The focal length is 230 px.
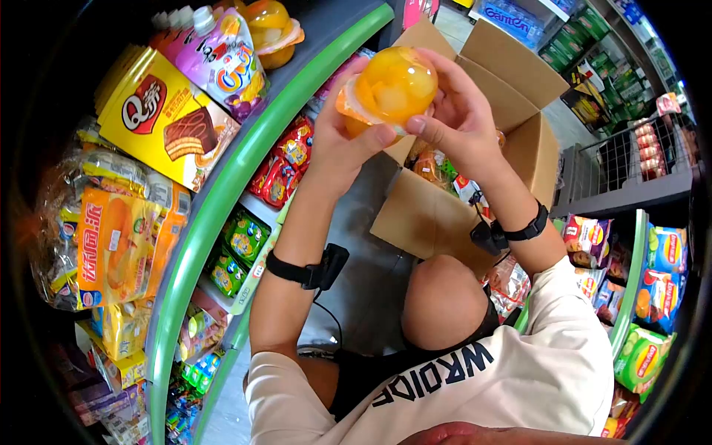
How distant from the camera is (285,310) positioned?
0.27m

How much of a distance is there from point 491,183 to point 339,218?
0.53 meters

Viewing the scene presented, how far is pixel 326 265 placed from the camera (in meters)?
0.31

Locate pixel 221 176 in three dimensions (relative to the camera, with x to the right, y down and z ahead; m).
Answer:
(-0.178, -0.055, 0.250)

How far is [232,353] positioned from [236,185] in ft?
1.75

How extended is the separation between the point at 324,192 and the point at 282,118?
137 millimetres

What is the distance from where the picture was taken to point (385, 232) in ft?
1.60

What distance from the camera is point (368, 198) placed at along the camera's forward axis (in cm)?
71.8

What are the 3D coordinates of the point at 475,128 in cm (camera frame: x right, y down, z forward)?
(10.9, -8.6, 18.3)

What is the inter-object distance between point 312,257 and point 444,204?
30.0 centimetres

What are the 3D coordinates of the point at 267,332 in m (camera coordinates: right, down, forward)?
(-0.123, 0.148, 0.256)

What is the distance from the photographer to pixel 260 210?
455mm

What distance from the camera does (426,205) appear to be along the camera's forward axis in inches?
18.07

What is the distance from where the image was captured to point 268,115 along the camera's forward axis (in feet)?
0.88

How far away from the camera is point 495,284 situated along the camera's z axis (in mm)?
602

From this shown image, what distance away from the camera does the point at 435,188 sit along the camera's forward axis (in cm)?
44.9

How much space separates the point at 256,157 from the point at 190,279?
0.20 metres
